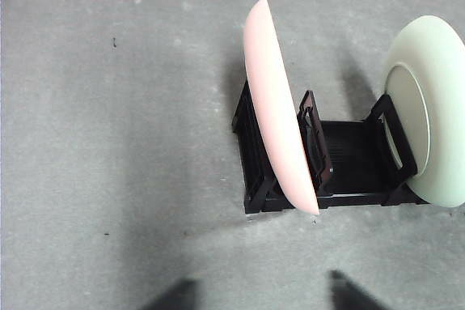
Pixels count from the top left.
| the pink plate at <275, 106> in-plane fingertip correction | 0.007 meters right, then 0.038 meters up |
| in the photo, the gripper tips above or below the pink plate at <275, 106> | below |
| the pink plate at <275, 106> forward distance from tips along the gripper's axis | 0.168 meters |
